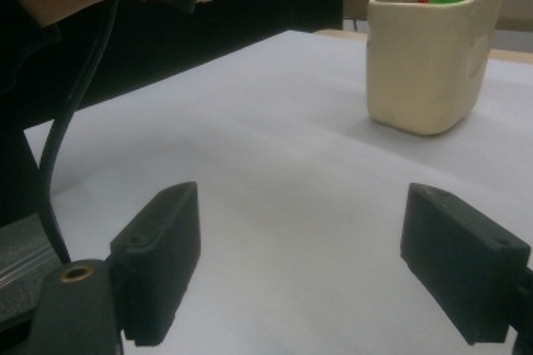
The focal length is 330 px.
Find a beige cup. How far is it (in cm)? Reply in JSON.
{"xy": [431, 38], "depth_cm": 24.3}
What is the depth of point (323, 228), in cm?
23.2
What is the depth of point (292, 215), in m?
0.247
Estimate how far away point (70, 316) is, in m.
0.054
